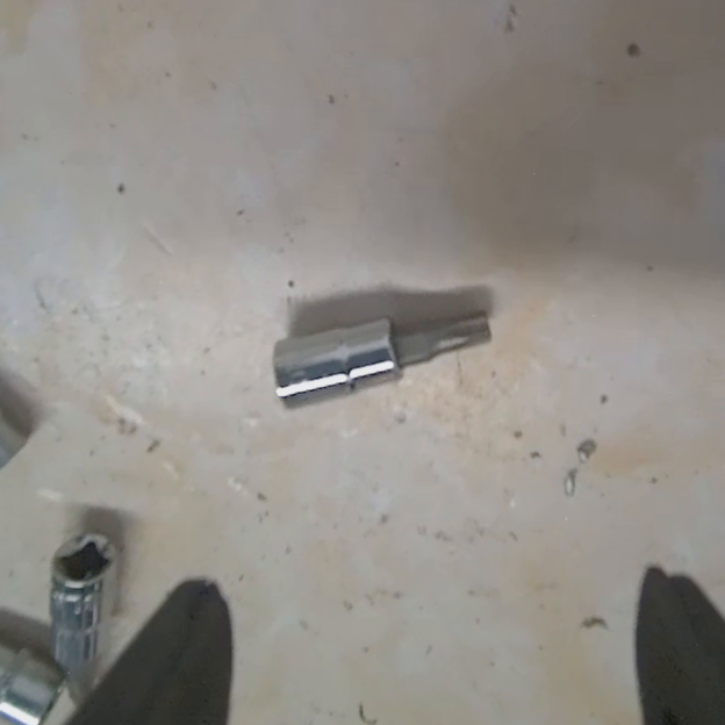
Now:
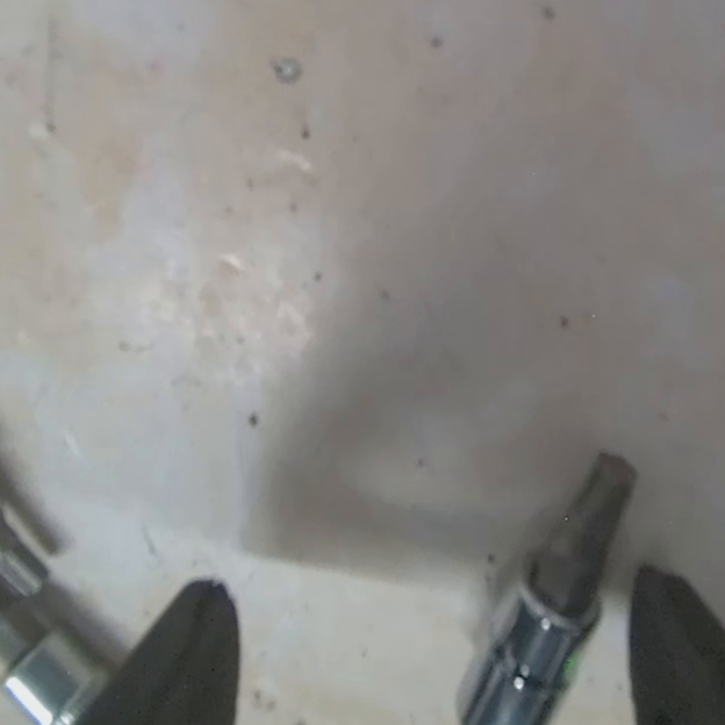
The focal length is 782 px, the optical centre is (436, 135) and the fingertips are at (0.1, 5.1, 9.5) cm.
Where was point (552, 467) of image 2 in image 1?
[329, 207]
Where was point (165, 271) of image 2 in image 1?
[57, 76]
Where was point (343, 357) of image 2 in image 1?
[184, 135]
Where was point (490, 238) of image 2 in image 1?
[281, 42]
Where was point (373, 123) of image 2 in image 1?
out of view
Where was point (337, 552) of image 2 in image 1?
[181, 289]
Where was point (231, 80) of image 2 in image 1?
out of view
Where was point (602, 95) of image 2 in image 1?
out of view
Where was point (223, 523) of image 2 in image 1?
[97, 275]
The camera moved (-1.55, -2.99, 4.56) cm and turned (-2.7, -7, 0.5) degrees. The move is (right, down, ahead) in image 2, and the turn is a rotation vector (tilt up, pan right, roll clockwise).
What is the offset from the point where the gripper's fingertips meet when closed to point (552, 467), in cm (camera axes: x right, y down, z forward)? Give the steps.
Same point in image 1: (329, 207)
Lens distortion: small
With the camera's turn undone = (329, 207) rotated by (2.7, 7, -0.5) degrees = (426, 170)
Parallax in y = 170 - 467 = -297 px
Pixels from centre = 170 - 135 = 35 px
Depth = (focal length × move down - pixels from centre × move ahead) / parallax = (782 × (-2.99) - 35 × 4.56) / (-297) = (-2338.18 - 159.6) / (-297) = -2497.78 / (-297) = 8.4 cm
Right of the camera ≈ 1.2 cm
Down from the camera ≈ 3.3 cm
From the fingertips = (right, down, depth) - fingertips = (1.2, 3.3, 8.4) - (0.1, 5.1, 9.5) = (1.1, -1.8, -1.1) cm
Is that point where the fingertips would close? no
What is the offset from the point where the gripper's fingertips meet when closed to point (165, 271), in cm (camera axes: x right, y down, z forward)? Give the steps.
Same point in image 1: (57, 76)
Lens distortion: small
With the camera's turn undone = (57, 76) rotated by (2.7, 7, -0.5) degrees = (167, 45)
Parallax in y = 45 - 271 = -226 px
Pixels from centre = 45 - 135 = -90 px
Depth = (focal length × move down - pixels from centre × move ahead) / parallax = (782 × (-2.99) - (-90) × 4.56) / (-226) = (-2338.18 - (-410.4)) / (-226) = -1927.78 / (-226) = 8.5 cm
Right of the camera = (x - centre x) × depth / focal length = (165 - 436) × 8.5 / 782 = -2.9 cm
Down from the camera = (y - centre y) × depth / focal length = (271 - 135) × 8.5 / 782 = 1.5 cm
From the fingertips = (right, down, depth) - fingertips = (-2.9, 1.5, 8.5) - (0.1, 5.1, 9.5) = (-3.0, -3.6, -1.0) cm
Is that point where the fingertips would close? no
